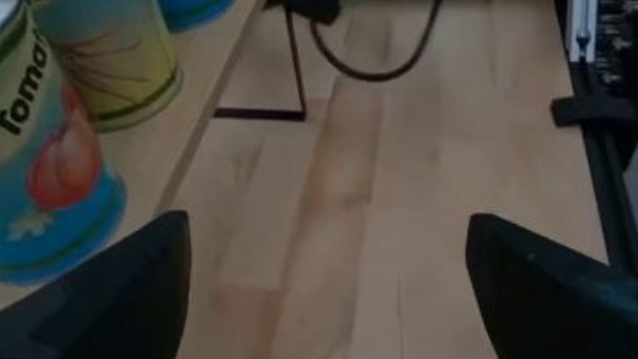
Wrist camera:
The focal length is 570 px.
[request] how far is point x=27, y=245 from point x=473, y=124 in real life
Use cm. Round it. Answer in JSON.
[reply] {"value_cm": 35}
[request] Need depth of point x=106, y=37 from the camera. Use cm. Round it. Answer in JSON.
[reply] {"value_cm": 24}
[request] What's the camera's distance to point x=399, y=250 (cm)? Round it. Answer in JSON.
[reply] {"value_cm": 39}
